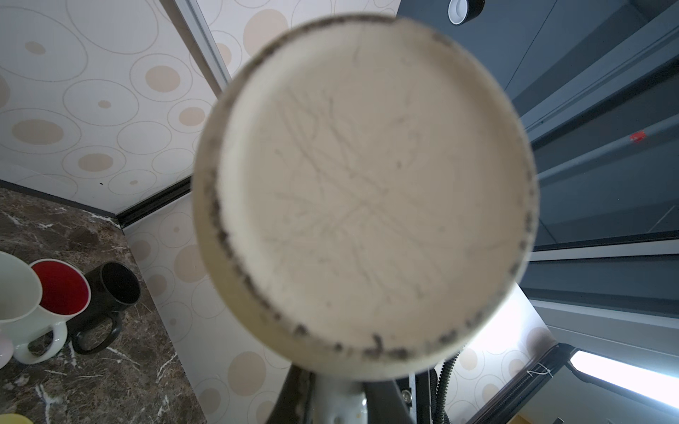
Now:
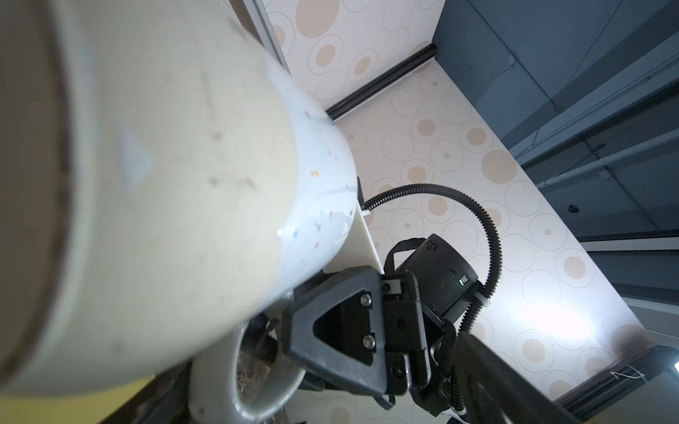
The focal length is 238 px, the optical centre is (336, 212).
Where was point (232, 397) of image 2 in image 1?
moved
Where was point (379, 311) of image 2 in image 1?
hidden
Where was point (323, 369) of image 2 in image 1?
moved
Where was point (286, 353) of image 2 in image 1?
moved
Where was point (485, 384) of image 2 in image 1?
on the gripper
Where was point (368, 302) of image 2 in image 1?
hidden
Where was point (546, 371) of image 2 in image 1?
[479, 377]
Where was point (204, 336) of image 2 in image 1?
moved
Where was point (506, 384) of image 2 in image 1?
on the gripper
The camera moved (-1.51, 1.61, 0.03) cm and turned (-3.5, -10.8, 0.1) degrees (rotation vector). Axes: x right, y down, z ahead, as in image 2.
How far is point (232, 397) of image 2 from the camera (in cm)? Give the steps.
Match in image 1: it moved, so can't triangulate
Estimated depth ~ 7.0 cm
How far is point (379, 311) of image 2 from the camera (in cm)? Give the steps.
Match in image 1: hidden, so can't triangulate
Estimated depth ~ 15.3 cm
